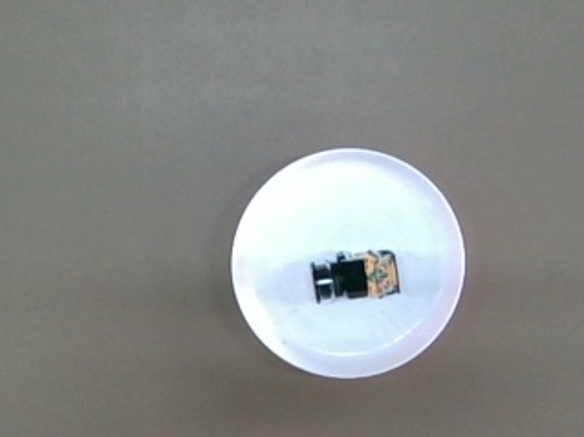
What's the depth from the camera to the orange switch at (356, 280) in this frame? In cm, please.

roughly 54.8cm

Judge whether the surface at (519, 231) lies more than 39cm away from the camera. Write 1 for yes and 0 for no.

1

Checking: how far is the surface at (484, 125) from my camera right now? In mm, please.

roughly 571mm

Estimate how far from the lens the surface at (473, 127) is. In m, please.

roughly 0.571m

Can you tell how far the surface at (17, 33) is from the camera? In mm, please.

roughly 563mm

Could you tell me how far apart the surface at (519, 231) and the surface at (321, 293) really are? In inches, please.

roughly 6.7in

